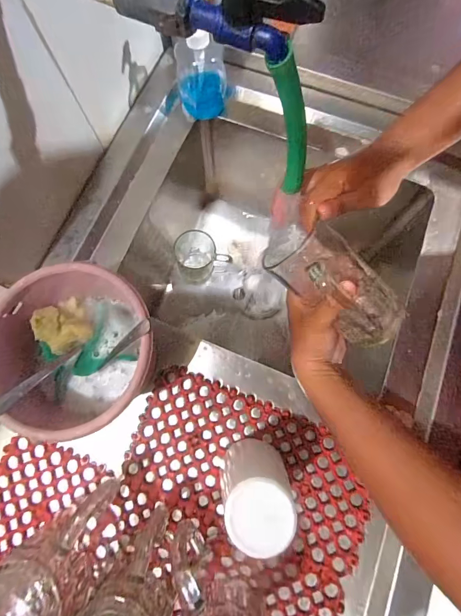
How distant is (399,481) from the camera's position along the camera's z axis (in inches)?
13.34

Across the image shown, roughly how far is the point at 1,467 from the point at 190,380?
0.26 metres

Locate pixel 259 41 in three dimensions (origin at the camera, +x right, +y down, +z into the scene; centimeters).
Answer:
(2.0, -18.0, 23.0)

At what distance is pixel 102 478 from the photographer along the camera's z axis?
451mm

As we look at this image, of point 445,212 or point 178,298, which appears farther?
point 178,298

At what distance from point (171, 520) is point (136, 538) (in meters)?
0.04

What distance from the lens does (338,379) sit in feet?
1.33

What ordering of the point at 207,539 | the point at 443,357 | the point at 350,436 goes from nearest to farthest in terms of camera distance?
1. the point at 350,436
2. the point at 207,539
3. the point at 443,357

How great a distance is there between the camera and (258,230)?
0.83 m

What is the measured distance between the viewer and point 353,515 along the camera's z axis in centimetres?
44.4

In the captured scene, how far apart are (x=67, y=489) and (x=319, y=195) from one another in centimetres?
46.7

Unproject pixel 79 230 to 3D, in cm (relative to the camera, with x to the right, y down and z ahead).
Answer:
(-22.6, -11.6, 51.2)

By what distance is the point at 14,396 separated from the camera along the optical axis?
0.35 meters

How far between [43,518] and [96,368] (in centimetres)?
19.9

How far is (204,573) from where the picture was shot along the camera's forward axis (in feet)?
1.33

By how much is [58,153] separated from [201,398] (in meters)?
0.39

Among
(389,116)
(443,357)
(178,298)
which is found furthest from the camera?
(178,298)

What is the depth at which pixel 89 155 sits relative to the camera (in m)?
0.51

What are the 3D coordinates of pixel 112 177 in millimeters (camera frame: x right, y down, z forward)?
(-187, -206, 542)

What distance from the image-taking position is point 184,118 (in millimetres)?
565

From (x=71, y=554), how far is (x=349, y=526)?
1.031ft

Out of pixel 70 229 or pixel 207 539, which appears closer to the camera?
pixel 207 539
